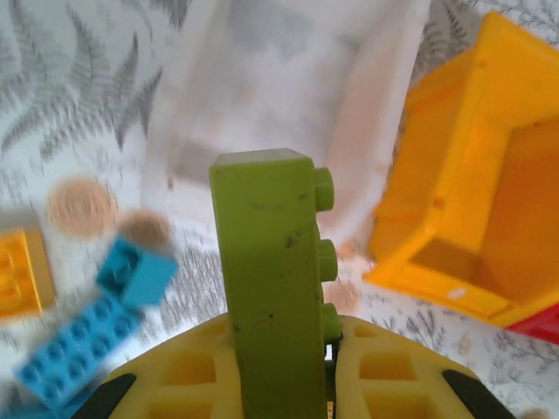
width of the blue brick at column 65, row 364: 0.031 m
the white bin at column 306, row 76–the blue brick at column 65, row 364 distance: 0.243 m
the white bin at column 306, row 76 vs the blue brick at column 65, row 364 closest: the blue brick
viewer distance to the lime green lego at column 271, row 192: 0.064 m
